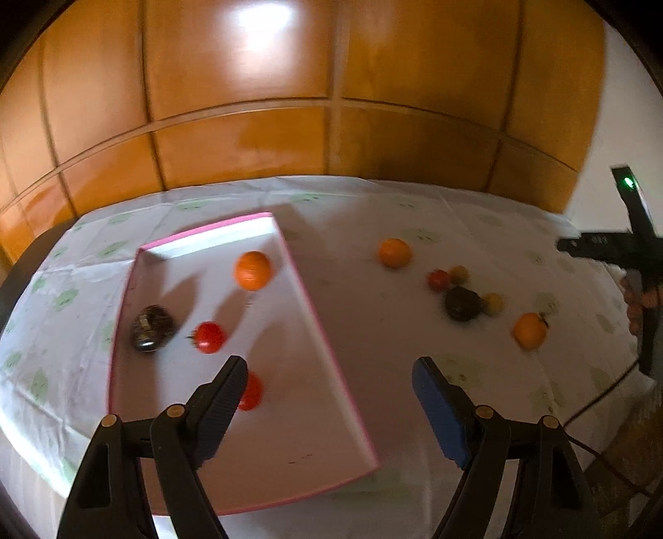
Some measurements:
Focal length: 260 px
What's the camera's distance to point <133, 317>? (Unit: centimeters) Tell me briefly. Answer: That's 21.0 cm.
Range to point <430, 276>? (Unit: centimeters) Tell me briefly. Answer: Estimated at 26.9 cm.
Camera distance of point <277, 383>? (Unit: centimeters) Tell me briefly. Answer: It's 18.7 cm away.
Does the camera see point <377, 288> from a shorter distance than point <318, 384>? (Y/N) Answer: N
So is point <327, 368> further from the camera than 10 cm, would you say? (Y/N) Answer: Y
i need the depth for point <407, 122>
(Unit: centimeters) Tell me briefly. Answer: I'd estimate 40.1 cm.
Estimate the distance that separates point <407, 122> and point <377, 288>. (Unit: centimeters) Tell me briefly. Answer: Roughly 36.2 cm in a straight line.
